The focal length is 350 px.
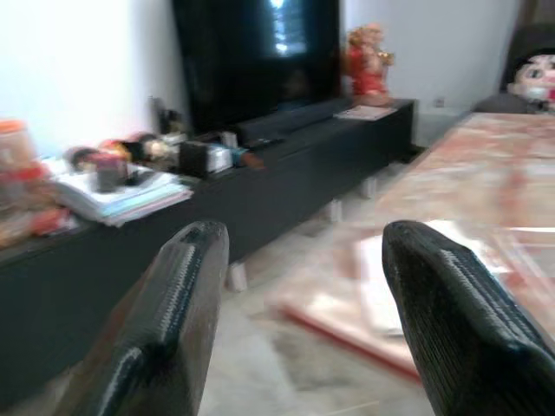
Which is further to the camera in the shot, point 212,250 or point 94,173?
point 94,173

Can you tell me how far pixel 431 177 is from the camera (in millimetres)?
542

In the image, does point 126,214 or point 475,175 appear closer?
point 475,175

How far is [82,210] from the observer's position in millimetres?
879

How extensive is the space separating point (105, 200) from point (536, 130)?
3.305ft

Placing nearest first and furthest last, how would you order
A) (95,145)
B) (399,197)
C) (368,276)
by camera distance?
(368,276) → (399,197) → (95,145)

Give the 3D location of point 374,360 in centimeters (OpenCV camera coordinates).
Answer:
(7.6, 12.5, 27.9)

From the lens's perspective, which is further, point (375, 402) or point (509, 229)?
point (375, 402)

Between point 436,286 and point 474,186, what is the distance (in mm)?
499

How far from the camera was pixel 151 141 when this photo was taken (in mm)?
1232

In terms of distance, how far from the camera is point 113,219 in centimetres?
82.1

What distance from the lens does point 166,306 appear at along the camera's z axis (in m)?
0.060

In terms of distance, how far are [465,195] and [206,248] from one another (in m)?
0.482

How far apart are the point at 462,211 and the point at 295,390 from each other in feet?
2.636

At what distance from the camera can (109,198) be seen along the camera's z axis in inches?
33.08

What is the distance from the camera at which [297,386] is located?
102.1cm

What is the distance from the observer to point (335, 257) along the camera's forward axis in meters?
0.359

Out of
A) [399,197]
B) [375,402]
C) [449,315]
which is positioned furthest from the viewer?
[375,402]

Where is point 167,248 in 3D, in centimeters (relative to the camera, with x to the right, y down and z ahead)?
(-2.4, 1.0, 7.7)

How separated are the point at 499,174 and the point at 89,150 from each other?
1.109m

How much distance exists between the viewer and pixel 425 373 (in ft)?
0.250

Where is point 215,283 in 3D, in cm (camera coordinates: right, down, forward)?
(-1.5, 1.9, 8.4)

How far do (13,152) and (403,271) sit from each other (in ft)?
3.356
